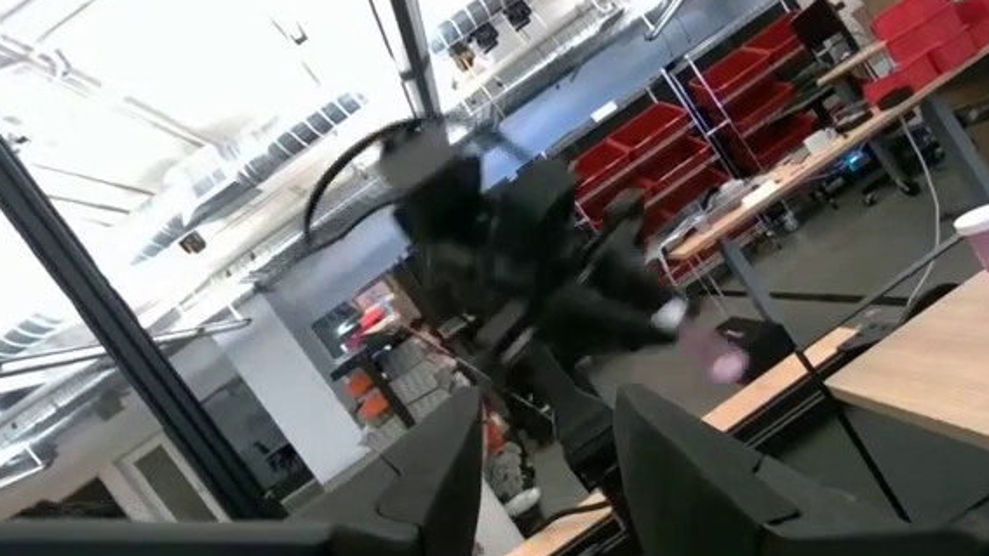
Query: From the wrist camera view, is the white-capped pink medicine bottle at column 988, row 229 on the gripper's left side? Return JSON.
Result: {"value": false}
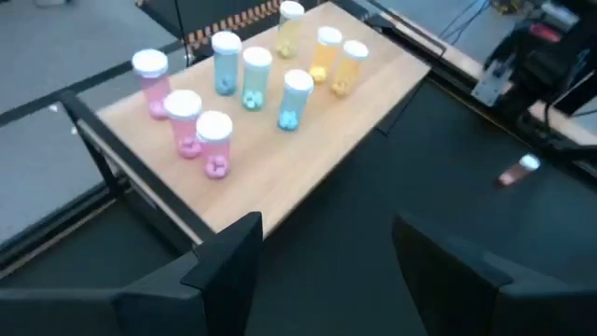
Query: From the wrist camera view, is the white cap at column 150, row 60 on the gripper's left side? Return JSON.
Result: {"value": true}
